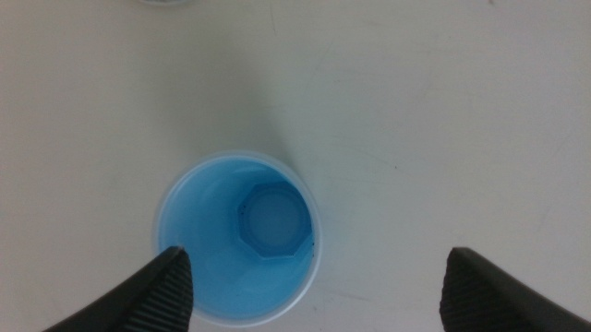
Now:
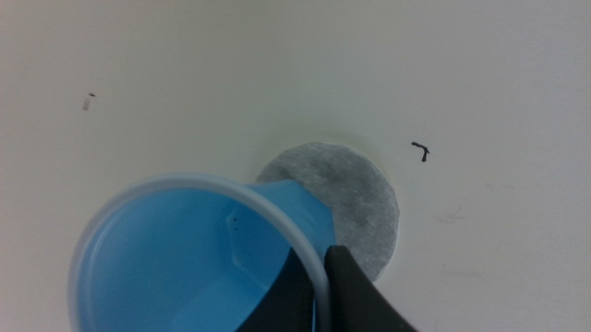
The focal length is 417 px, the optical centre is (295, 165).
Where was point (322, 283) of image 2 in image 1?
on the gripper
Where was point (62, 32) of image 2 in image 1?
out of view
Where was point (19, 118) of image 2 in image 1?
out of view
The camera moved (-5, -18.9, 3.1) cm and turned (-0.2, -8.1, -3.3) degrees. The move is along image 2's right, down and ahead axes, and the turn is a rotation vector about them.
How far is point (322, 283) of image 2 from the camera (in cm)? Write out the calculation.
In image 1: it moves with the camera, so can't triangulate
Depth ≈ 9.9 cm
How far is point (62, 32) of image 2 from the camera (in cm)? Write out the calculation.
In image 1: out of view, so can't triangulate
Depth ≈ 29.7 cm
